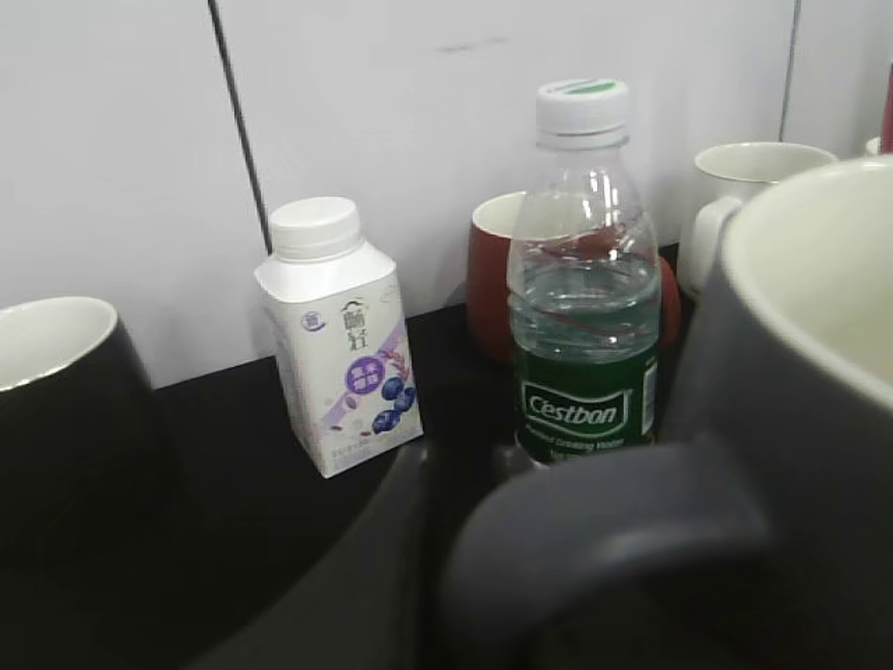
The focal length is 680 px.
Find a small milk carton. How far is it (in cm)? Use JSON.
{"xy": [342, 337], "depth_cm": 30.2}
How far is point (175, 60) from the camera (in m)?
0.346
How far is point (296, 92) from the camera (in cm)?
37.6
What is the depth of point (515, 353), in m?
0.278
